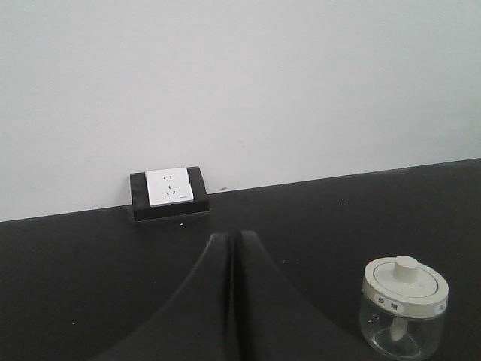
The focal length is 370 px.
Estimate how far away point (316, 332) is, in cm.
6.5
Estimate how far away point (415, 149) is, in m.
0.99
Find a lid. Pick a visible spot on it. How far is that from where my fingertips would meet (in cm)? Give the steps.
Where the fingertips would meet: pixel (234, 256), depth ≈ 12.0 cm
Lid: pixel (403, 286), depth ≈ 37.6 cm
Ahead = object depth − fingertip depth = 37.6 − 12.0 = 25.6 cm
Right of the fingertips ≈ 17.0 cm
Down from the fingertips ≈ 9.3 cm
Distance = √(ahead² + right² + down²) = √(25.6² + 17.0² + 9.3²) = 32.1 cm
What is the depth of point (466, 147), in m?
1.05
